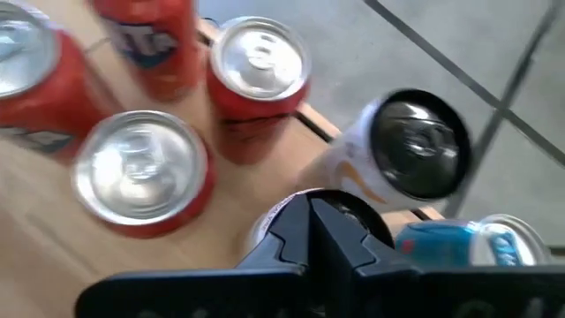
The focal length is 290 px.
1. the depth at the surface at <464, 139>?
136 mm.
2. Could you estimate how far the surface at <348, 88> is from the camera?
1402 mm.
3. Is it more than 1000 mm from the camera to the surface at <403, 18>?
Yes.
4. From where the camera is, is the surface at <309, 201> the more distant one compared to the surface at <156, 105>?
No.
5. Could you estimate how far the surface at <512, 242> is from the camera?
153 mm.
6. How far from the surface at <348, 88> is the surface at <156, 105>?
1245 mm.
7. Please tell me the depth of the surface at <192, 104> as seen from the camera.
273 mm.
8. Could you tell me how far apart the surface at <403, 18> and the surface at <192, 104> really are?
1752 mm.
